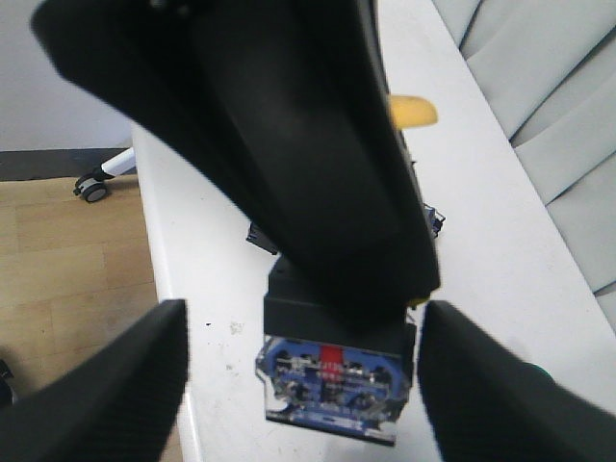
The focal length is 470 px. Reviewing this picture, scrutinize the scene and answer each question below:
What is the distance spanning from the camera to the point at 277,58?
0.243ft

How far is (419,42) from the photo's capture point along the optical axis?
65.3 centimetres

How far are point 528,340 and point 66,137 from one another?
96.3 centimetres

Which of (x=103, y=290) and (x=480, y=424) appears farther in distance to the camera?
(x=103, y=290)

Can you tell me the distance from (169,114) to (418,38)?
2.126 ft

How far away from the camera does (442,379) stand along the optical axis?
0.101m

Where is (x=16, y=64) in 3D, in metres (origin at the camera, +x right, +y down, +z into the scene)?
(-0.499, -0.268, 0.828)

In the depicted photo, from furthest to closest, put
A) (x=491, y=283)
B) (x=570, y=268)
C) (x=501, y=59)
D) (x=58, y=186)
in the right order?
(x=58, y=186), (x=501, y=59), (x=570, y=268), (x=491, y=283)

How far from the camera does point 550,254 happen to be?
1.834 feet

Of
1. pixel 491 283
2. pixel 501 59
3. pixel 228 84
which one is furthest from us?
pixel 501 59

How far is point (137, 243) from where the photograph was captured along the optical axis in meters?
1.121

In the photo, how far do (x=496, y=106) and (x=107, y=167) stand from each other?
829 mm

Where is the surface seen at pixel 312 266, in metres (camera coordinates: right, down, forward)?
(0.002, 0.010, 0.103)

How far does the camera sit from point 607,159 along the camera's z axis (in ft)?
1.685

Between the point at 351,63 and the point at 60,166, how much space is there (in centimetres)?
117.1

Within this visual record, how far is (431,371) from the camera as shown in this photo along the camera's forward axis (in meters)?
0.108

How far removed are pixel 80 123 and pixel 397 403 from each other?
3.424 ft

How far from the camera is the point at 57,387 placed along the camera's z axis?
7.4 centimetres

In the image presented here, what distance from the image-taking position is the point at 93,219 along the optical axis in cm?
111.0

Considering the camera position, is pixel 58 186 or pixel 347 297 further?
pixel 58 186

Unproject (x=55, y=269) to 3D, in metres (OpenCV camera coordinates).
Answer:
(-0.537, 0.108, 1.030)

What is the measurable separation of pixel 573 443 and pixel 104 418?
63 mm

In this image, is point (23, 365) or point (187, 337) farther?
point (23, 365)
